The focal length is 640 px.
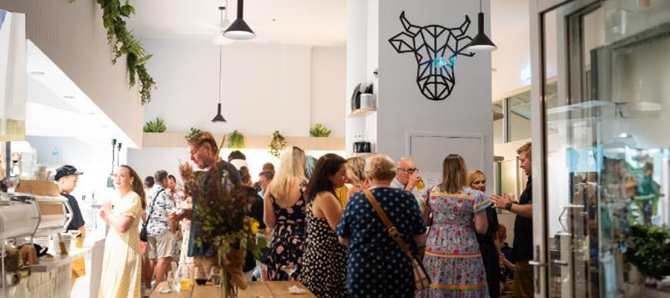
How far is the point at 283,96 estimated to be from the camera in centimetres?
1563

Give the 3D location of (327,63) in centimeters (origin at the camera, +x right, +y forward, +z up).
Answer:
(-18, 1596, 212)

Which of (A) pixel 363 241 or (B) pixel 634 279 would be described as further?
(A) pixel 363 241

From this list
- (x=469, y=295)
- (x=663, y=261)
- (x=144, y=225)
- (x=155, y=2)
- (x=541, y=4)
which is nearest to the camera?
(x=663, y=261)

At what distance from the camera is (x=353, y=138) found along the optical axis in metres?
8.34

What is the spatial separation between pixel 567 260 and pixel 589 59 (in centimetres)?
92

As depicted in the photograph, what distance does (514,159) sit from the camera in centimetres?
1251

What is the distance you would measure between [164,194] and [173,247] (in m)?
0.73

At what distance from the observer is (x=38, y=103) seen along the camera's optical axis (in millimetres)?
7801

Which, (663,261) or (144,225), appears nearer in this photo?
(663,261)

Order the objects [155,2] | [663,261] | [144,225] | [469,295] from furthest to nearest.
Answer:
[155,2] → [144,225] → [469,295] → [663,261]

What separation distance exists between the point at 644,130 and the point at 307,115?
43.6 feet

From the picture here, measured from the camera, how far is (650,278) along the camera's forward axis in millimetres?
2568

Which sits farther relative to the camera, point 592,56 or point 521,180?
point 521,180

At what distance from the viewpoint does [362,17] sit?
807cm

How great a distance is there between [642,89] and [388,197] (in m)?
1.43

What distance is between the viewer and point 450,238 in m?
4.59

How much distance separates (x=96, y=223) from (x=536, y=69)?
7058 millimetres

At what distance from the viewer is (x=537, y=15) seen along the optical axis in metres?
3.15

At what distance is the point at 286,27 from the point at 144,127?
410cm

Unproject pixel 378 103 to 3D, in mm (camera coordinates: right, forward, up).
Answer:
(500, 7355, 517)

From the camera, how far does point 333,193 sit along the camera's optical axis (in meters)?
3.93

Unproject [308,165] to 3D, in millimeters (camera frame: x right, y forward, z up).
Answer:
(-248, 6000, -150)
